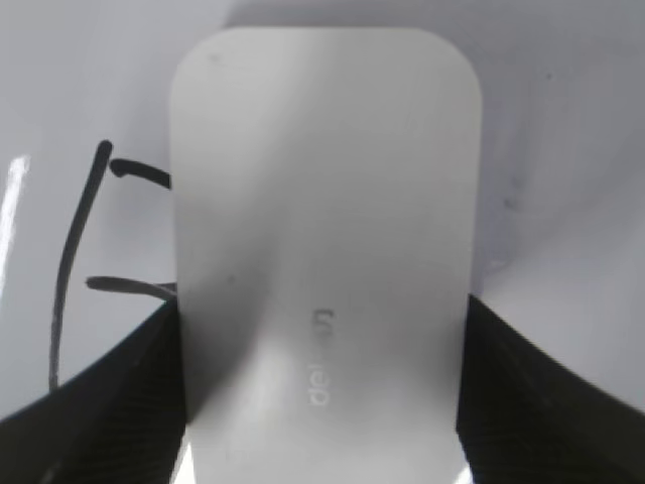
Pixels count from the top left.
**Question:** how far behind pixel [517, 463], depth-wise, is pixel [223, 385], in cm? Answer in a sentence.
**Answer:** The difference in camera distance, pixel [223, 385] minus pixel [517, 463], is 2.2 cm.

**Question:** i need the depth for the eraser at [323, 252]
[cm] Answer in a sentence.
**Answer:** The estimated depth of the eraser at [323, 252] from the camera is 9.6 cm.

**Question:** Of pixel [393, 94] and pixel [48, 240], which has the smaller depth? Answer in a sentence.
**Answer:** For pixel [393, 94] versus pixel [48, 240], closer to the camera is pixel [393, 94].

**Question:** which of pixel [213, 234] and pixel [75, 297] does the camera see from farther away
Answer in a sentence.
**Answer:** Of pixel [213, 234] and pixel [75, 297], the more distant from the viewpoint is pixel [75, 297].

**Question:** How far are pixel [75, 297] and the eraser at [323, 252] from each other, in cm? Answer in a sentence.
**Answer:** The real-world distance between pixel [75, 297] and the eraser at [323, 252] is approximately 9.3 cm.

**Question:** What's the distance to pixel [51, 165] from the camera position, in cm? Answer in a sentence.
**Answer:** The camera depth at pixel [51, 165] is 13.8 cm.

